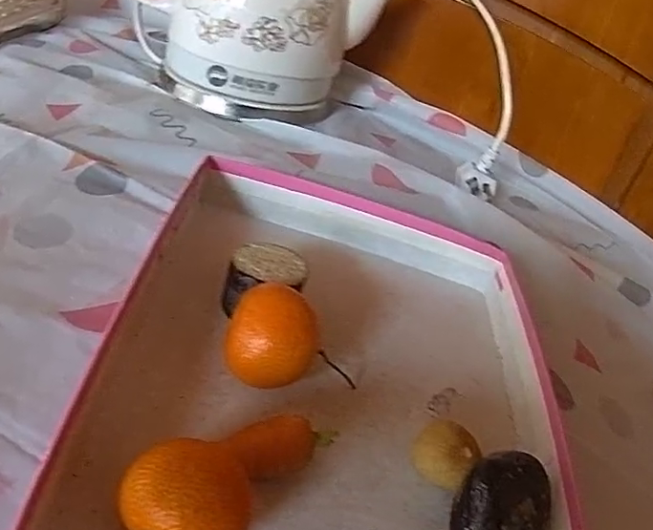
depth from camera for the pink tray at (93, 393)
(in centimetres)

The camera is 18.3 cm from the pink tray at (93, 393).

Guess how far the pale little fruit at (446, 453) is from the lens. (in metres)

About 0.214 m.

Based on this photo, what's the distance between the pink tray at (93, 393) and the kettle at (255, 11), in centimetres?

Roughly 33.7 cm.

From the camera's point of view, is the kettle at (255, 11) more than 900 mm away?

No.

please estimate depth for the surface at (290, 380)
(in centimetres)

22.4 cm, roughly.

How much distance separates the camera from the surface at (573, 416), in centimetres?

Estimated at 30.1 cm.

